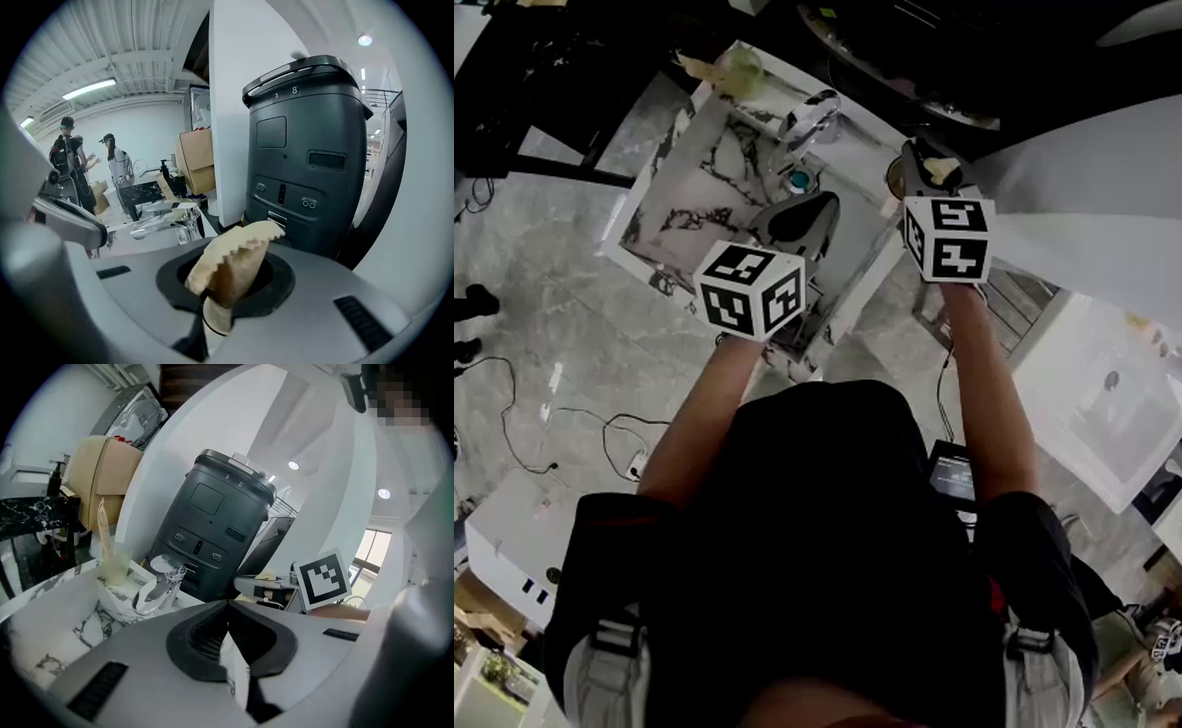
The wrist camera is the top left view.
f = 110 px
The distance of the spot at pixel x=201, y=181 from the dark grey machine near x=305, y=163 is about 0.677 m.
The distance of the spot at pixel x=298, y=205 from the spot at pixel x=183, y=93 is about 3.292 m.
The distance of the spot at pixel x=293, y=226 from the spot at pixel x=319, y=137 is about 0.350 m.
